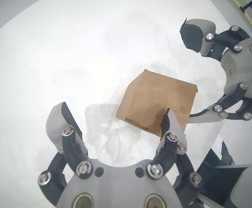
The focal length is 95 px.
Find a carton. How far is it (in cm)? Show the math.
Location: (161, 94)
Endpoints: (147, 131), (165, 76)
Size in the image = sqrt((165 - 147)**2 + (131 - 76)**2) = 58 px
True size ~ 8.2 cm
Depth = focal length * true size / size in the image = 95 * 8.2 / 58 = 13.4 cm
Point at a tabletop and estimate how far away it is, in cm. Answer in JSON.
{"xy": [59, 49], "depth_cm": 19.2}
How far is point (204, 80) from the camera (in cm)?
26.6
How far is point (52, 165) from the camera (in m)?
0.071
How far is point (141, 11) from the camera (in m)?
0.239
